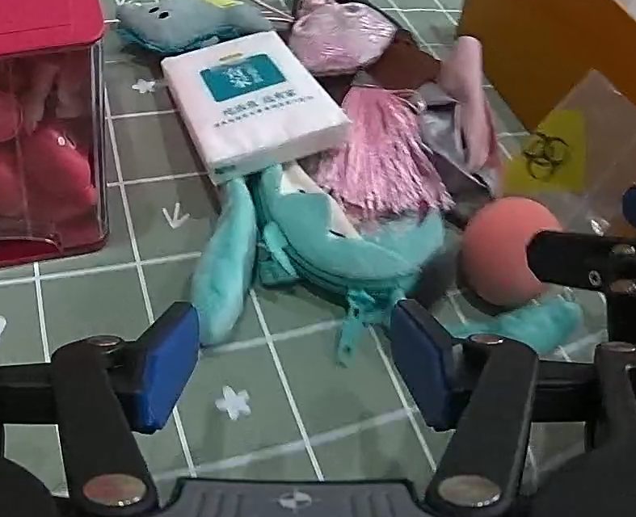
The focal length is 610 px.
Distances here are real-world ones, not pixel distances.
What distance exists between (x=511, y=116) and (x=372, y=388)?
0.797ft

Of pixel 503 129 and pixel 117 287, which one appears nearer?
pixel 117 287

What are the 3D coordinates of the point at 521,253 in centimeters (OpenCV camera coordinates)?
(9.5, -0.1, 27.2)

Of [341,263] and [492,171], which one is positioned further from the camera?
[492,171]

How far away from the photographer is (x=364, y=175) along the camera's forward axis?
11.19 inches

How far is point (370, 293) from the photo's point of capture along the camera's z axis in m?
0.259

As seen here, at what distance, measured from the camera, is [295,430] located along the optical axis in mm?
234

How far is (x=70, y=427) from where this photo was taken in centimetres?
7.3

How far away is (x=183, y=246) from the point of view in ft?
0.893

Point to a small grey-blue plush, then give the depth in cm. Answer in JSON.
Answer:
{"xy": [186, 19], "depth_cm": 32.5}

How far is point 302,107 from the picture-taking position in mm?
280

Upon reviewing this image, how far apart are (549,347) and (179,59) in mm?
242

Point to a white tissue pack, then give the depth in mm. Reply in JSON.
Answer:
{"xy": [251, 109], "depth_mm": 278}

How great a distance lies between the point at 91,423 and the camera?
0.243 feet

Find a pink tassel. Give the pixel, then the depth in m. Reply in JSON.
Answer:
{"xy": [380, 149], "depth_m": 0.293}

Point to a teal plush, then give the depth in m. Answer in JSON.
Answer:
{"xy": [314, 238], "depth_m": 0.254}

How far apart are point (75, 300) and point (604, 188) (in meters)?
0.277

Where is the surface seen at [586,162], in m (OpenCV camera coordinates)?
(0.151, -0.049, 0.311)

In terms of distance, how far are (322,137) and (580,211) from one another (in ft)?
0.507

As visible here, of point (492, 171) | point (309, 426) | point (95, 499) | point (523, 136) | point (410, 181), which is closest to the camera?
point (95, 499)

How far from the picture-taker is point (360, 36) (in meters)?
0.326
